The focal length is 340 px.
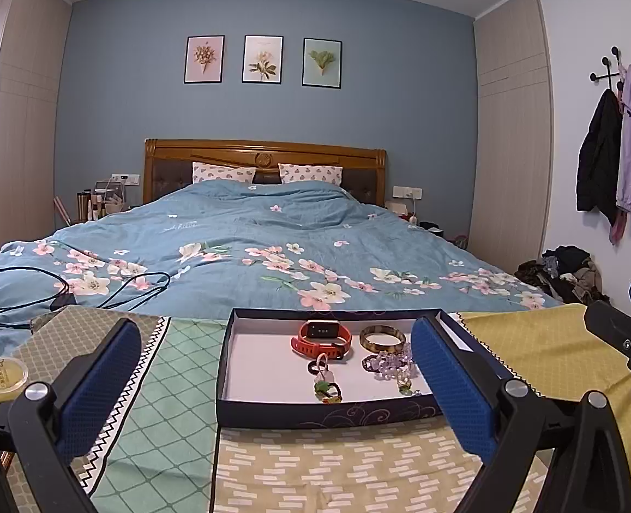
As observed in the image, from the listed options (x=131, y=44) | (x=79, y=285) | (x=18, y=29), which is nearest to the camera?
(x=79, y=285)

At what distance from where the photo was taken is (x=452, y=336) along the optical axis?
426mm

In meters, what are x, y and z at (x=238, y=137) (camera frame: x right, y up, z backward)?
(-0.560, 0.879, -2.330)

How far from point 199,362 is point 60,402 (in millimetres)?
308

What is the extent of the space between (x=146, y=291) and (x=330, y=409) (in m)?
0.649

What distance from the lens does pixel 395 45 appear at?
2.276 metres

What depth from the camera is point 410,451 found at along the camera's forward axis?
0.247 m

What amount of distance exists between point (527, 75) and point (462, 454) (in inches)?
99.90

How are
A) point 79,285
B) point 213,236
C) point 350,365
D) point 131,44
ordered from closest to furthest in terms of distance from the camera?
1. point 350,365
2. point 79,285
3. point 213,236
4. point 131,44

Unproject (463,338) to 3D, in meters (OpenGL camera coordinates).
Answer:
(0.198, -0.111, -0.407)

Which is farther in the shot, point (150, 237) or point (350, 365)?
point (150, 237)

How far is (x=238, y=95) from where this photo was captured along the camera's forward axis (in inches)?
88.35

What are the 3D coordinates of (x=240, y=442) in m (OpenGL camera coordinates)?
(-0.057, -0.156, -0.244)

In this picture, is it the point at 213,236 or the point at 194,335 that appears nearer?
the point at 194,335

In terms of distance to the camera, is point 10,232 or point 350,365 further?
point 10,232

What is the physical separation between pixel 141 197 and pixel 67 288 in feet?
6.375

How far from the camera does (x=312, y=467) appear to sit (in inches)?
8.92

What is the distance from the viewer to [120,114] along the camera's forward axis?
7.046 ft

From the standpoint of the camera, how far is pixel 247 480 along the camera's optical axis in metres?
0.204

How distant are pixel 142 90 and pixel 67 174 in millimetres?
978

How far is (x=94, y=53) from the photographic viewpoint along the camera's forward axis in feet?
6.429

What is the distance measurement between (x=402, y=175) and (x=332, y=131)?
0.654 meters

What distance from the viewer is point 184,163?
222.7 centimetres
